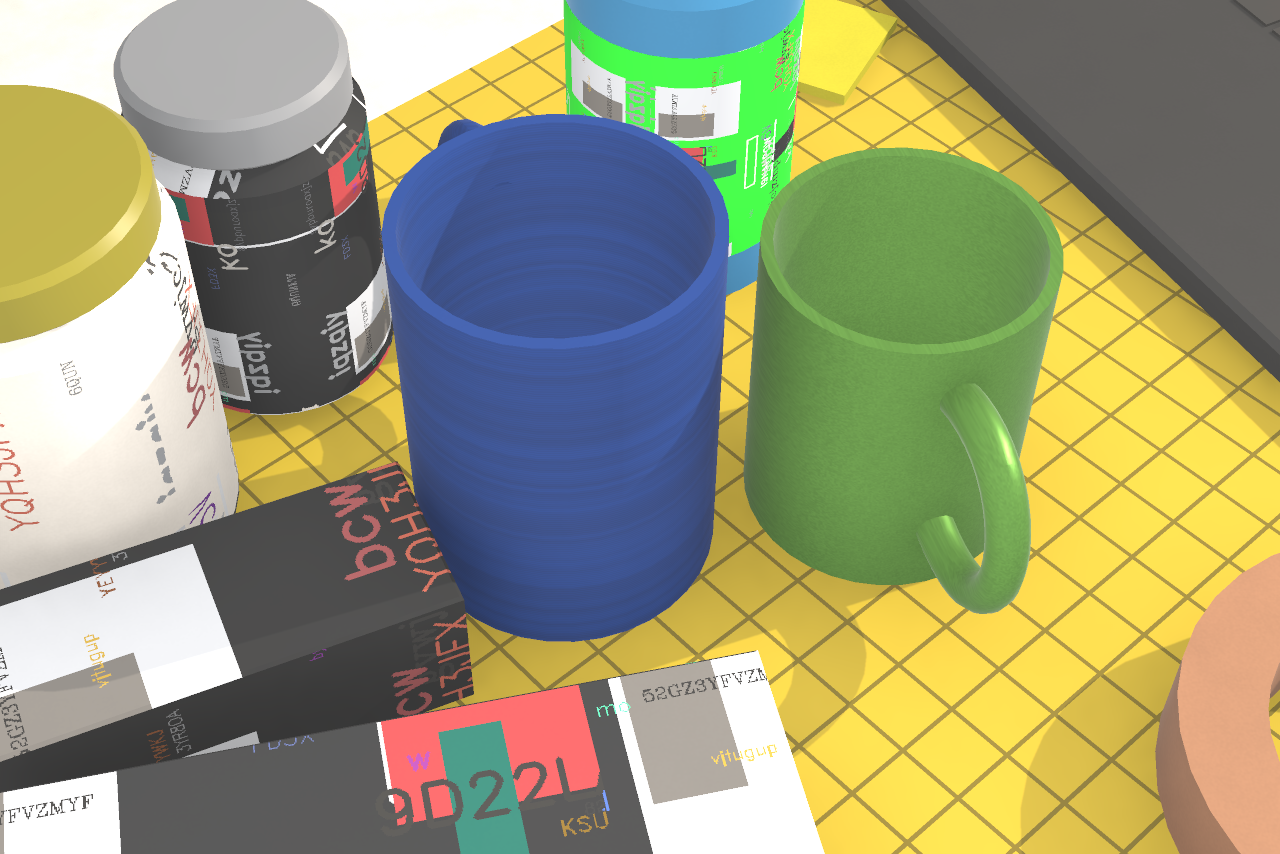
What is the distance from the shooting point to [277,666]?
416mm

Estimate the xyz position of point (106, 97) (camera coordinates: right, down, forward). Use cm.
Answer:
(-51.4, -31.7, 185.2)

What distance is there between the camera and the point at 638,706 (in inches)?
15.80

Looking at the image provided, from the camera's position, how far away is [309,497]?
1.462ft

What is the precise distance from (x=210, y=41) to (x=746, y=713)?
0.671ft

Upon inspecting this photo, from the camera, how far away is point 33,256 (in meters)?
0.39

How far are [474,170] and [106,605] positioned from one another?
12.8 cm

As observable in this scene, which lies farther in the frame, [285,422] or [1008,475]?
[285,422]

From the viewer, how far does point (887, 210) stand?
474 mm

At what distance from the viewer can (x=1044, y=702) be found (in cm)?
45.5

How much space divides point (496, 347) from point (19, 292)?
0.317 feet

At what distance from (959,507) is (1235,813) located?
0.315 ft

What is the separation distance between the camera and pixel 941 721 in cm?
45.2

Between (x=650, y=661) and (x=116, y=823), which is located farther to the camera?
(x=650, y=661)

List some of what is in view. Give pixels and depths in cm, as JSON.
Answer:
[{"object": "mug", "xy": [897, 411], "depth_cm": 43.1}]

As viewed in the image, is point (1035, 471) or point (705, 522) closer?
point (705, 522)

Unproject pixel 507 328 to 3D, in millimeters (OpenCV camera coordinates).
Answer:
(-33, -25, 483)

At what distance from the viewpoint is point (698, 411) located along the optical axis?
430 mm
